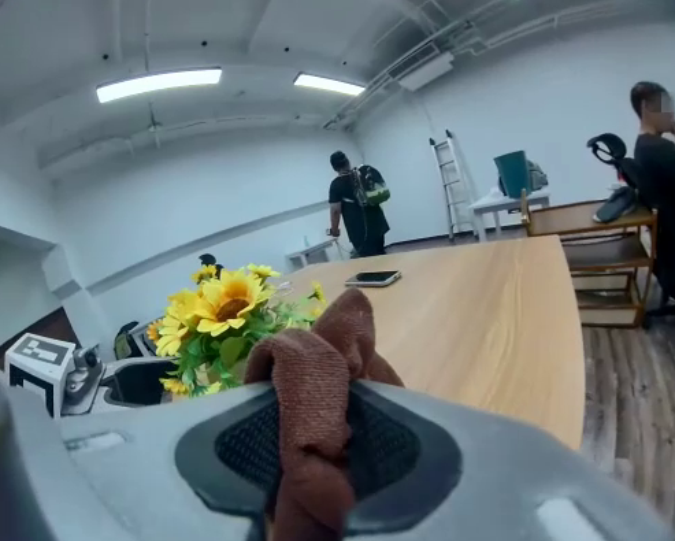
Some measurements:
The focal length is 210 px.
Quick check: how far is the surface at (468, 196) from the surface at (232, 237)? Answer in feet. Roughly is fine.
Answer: The 3D distance between the surface at (468, 196) and the surface at (232, 237) comes to 13 feet.
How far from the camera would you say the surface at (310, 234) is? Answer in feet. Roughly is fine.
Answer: Judging by eye, the surface at (310, 234) is 12 feet from the camera.
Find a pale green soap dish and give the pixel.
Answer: I don't see any pale green soap dish in this image.
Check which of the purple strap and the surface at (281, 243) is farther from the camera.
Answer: I don't see any purple strap in this image.
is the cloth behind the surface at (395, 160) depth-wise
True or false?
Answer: False.
